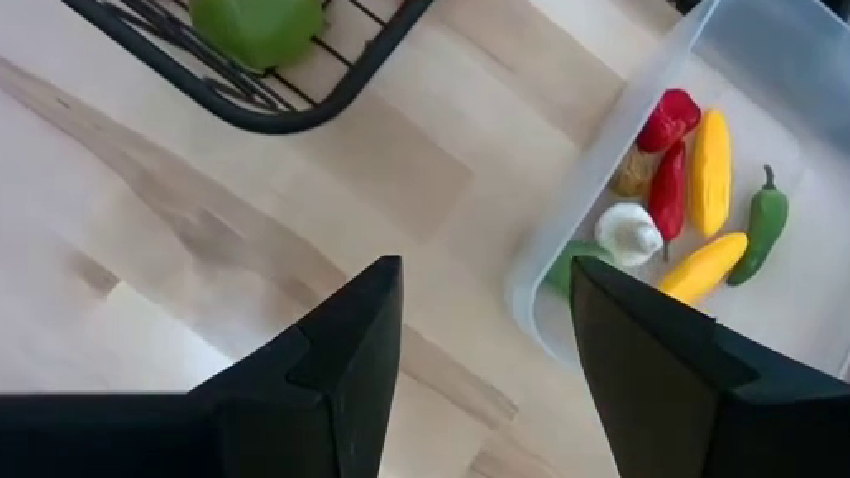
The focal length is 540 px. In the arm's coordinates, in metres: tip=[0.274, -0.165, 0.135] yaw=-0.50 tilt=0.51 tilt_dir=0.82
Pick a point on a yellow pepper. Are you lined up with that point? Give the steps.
Yellow pepper: pixel (710, 169)
Where the gripper would land: (429, 272)
Offset right in the image ≈ 0.137 m
Offset up in the image ≈ 0.050 m
Image right, in the arm's axes = (cos(yaw), sin(yaw)) = (cos(-0.50), sin(-0.50)) = (0.878, -0.479)
Image up, in the arm's axes = (-sin(yaw), cos(yaw)) = (0.479, 0.878)
Move = offset right * image right + offset up * image up = 0.137 * (0.878, -0.479) + 0.050 * (0.479, 0.878) = (0.144, -0.022) m
Target = tip + move = (0.274, -0.165) + (0.144, -0.022) = (0.418, -0.187) m
Distance to move = sqrt(0.144^2 + (-0.022)^2) = 0.146 m
Lined up (within 0.02 m)? 0.146 >= 0.02, so no
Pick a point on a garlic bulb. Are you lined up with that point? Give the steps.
Garlic bulb: pixel (630, 235)
Where the gripper would land: (429, 272)
Offset right in the image ≈ 0.091 m
Offset up in the image ≈ 0.017 m
Image right, in the arm's axes = (cos(yaw), sin(yaw)) = (cos(-0.50), sin(-0.50)) = (0.878, -0.479)
Image up, in the arm's axes = (-sin(yaw), cos(yaw)) = (0.479, 0.878)
Move = offset right * image right + offset up * image up = 0.091 * (0.878, -0.479) + 0.017 * (0.479, 0.878) = (0.088, -0.029) m
Target = tip + move = (0.274, -0.165) + (0.088, -0.029) = (0.362, -0.194) m
Distance to move = sqrt(0.088^2 + (-0.029)^2) = 0.093 m
Lined up (within 0.02 m)? 0.093 >= 0.02, so no
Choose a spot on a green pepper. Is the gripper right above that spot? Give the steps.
Green pepper: pixel (763, 222)
Where the gripper would land: (429, 272)
Offset right in the image ≈ 0.169 m
Offset up in the image ≈ 0.025 m
Image right, in the arm's axes = (cos(yaw), sin(yaw)) = (cos(-0.50), sin(-0.50)) = (0.878, -0.479)
Image up, in the arm's axes = (-sin(yaw), cos(yaw)) = (0.479, 0.878)
Move = offset right * image right + offset up * image up = 0.169 * (0.878, -0.479) + 0.025 * (0.479, 0.878) = (0.160, -0.059) m
Target = tip + move = (0.274, -0.165) + (0.160, -0.059) = (0.434, -0.224) m
Distance to move = sqrt(0.160^2 + (-0.059)^2) = 0.171 m
Lined up (within 0.02 m)? 0.171 >= 0.02, so no
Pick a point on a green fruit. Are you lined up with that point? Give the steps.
Green fruit: pixel (255, 9)
Where the gripper would land: (429, 272)
Offset right in the image ≈ -0.073 m
Offset up in the image ≈ 0.103 m
Image right, in the arm's axes = (cos(yaw), sin(yaw)) = (cos(-0.50), sin(-0.50)) = (0.878, -0.479)
Image up, in the arm's axes = (-sin(yaw), cos(yaw)) = (0.479, 0.878)
Move = offset right * image right + offset up * image up = -0.073 * (0.878, -0.479) + 0.103 * (0.479, 0.878) = (-0.015, 0.125) m
Target = tip + move = (0.274, -0.165) + (-0.015, 0.125) = (0.259, -0.040) m
Distance to move = sqrt((-0.015)^2 + 0.125^2) = 0.126 m
Lined up (within 0.02 m)? 0.126 >= 0.02, so no
